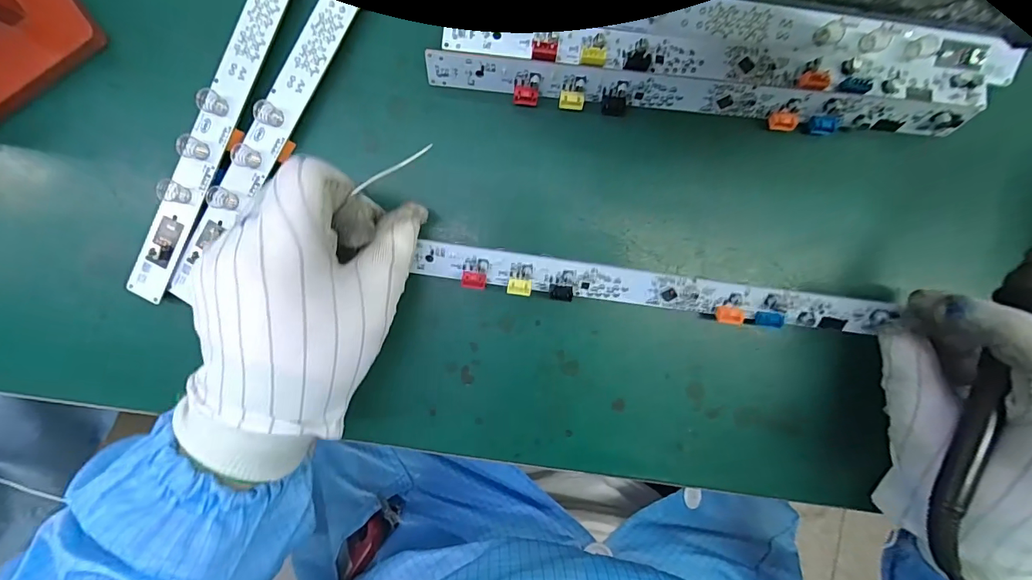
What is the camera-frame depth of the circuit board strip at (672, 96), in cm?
24.0
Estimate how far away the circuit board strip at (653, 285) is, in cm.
24.5
